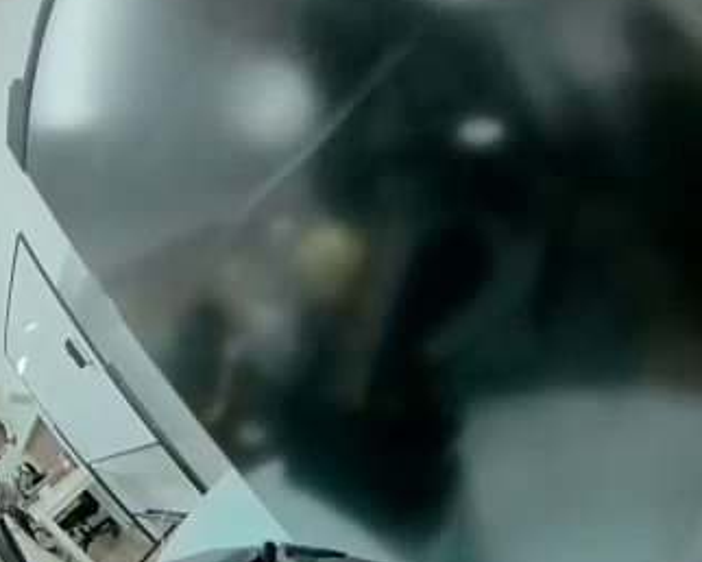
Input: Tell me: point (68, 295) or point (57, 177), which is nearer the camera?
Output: Point (57, 177)
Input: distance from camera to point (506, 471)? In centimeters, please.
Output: Approximately 10.0 cm
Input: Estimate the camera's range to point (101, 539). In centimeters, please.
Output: Approximately 177.1 cm
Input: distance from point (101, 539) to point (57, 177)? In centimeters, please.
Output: Approximately 349.1 cm
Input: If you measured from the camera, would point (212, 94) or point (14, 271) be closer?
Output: Point (212, 94)
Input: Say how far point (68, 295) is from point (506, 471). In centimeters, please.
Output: Approximately 150.6 cm
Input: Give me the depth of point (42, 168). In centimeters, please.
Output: Approximately 14.3 cm
